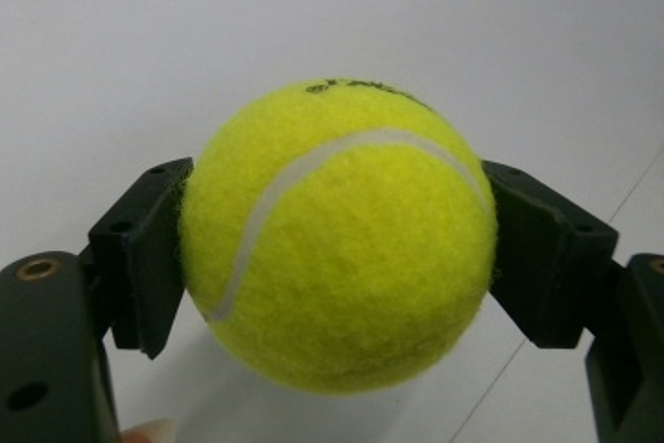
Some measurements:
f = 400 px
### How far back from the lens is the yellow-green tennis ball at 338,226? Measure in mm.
67 mm.

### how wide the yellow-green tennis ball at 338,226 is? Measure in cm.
6.5 cm.

